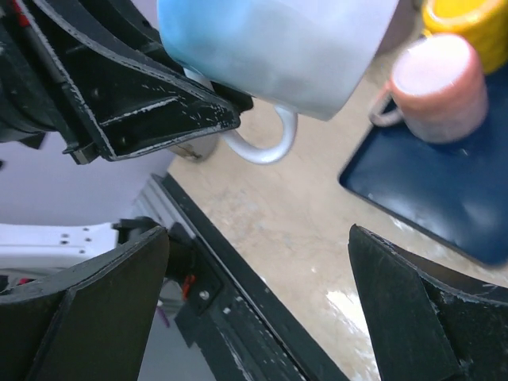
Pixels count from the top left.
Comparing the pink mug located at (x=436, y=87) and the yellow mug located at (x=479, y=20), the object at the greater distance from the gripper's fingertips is the yellow mug.
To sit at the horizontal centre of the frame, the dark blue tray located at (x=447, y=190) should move left.
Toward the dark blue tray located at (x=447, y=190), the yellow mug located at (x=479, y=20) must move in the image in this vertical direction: down.
